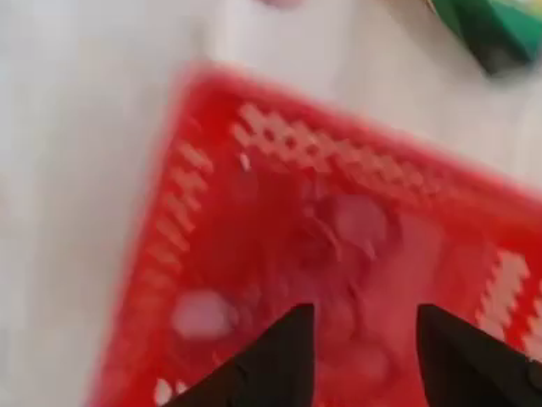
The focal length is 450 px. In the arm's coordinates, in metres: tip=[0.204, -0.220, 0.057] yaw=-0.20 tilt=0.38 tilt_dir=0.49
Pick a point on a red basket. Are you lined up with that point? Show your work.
Red basket: at (310, 211)
Where the gripper would land: (302, 279)
Gap right in the picture: about 0.003 m
Gap up in the picture: about 0.026 m
Picture right, in the arm's axes = (cos(yaw), sin(yaw)) = (cos(-0.20), sin(-0.20)) = (0.980, -0.199)
Picture up, in the arm's axes = (-sin(yaw), cos(yaw)) = (0.199, 0.980)
Move = gap right * picture right + gap up * picture up = 0.003 * (0.980, -0.199) + 0.026 * (0.199, 0.980) = (0.008, 0.025) m
Goal = tip + move = (0.204, -0.220) + (0.008, 0.025) = (0.212, -0.195) m
Distance to move = sqrt(0.008^2 + 0.025^2) = 0.026 m
Lined up (within 0.02 m)? 0.026 >= 0.02, so no
